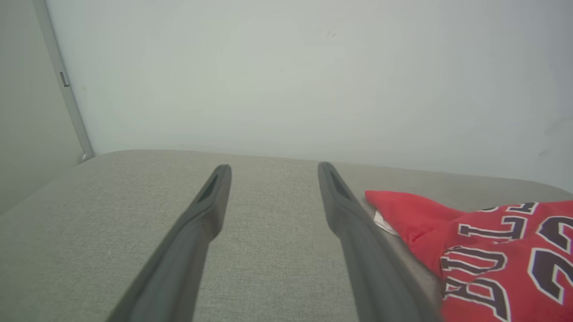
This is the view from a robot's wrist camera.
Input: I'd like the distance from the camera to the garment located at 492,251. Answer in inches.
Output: 7.6in
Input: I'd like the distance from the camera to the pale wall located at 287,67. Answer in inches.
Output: 20.8in
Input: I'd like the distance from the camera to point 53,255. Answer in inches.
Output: 8.6in
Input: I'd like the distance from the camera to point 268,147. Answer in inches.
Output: 24.5in
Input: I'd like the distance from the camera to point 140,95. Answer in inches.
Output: 22.1in
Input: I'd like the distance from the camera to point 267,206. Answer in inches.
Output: 12.2in
